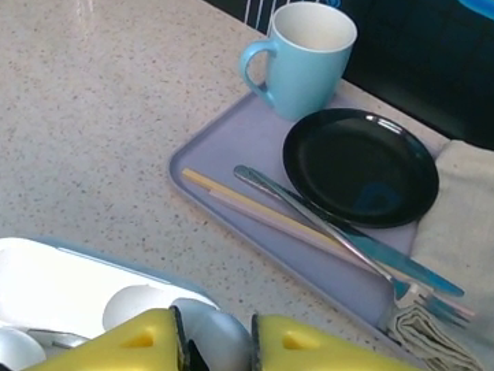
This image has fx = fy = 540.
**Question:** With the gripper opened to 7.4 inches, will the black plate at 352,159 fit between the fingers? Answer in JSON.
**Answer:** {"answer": true}

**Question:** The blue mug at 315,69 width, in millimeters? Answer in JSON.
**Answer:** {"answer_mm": 117}

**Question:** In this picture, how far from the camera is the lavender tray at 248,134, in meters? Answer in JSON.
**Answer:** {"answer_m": 0.555}

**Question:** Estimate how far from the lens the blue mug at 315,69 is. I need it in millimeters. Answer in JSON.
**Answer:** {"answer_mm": 508}

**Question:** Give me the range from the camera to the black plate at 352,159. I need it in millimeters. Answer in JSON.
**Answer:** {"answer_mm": 531}

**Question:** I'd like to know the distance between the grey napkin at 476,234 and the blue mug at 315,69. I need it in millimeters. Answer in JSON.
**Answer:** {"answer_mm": 205}

